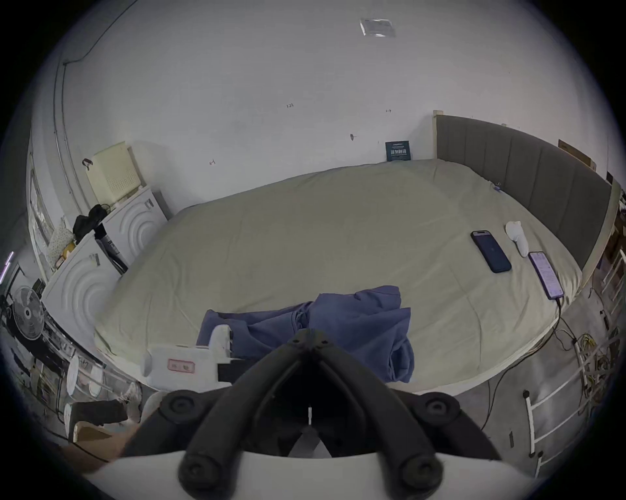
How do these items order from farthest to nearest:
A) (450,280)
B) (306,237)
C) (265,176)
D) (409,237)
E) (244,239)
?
1. (265,176)
2. (244,239)
3. (306,237)
4. (409,237)
5. (450,280)

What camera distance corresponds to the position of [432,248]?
40.4 cm

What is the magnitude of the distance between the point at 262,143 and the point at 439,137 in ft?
3.800

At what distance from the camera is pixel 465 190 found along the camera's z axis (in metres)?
0.548

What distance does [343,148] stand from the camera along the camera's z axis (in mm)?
1080

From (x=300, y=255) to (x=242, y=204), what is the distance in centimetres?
62.2

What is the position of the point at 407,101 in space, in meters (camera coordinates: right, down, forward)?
(0.611, -0.969, 0.838)

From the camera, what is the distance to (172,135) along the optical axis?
929 mm

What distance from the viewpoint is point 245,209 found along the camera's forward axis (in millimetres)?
864

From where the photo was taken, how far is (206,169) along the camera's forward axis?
1.132m

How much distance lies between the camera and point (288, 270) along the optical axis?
457 mm

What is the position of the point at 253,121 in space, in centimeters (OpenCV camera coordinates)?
(-37.5, -81.9, 95.1)

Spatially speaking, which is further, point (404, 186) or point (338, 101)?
point (338, 101)

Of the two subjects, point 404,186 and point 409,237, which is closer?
point 409,237

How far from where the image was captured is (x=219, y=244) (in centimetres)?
64.1

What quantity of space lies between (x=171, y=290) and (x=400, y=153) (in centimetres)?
145.6

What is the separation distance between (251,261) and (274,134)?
0.918m

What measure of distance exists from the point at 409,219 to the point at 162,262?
988 mm

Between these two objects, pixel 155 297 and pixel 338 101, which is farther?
pixel 338 101

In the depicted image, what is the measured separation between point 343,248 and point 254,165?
0.998 metres

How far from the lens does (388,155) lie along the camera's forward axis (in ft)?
3.583

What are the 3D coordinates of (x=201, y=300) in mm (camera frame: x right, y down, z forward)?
(-301, 137, 433)

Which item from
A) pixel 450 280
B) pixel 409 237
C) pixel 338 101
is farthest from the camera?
pixel 338 101
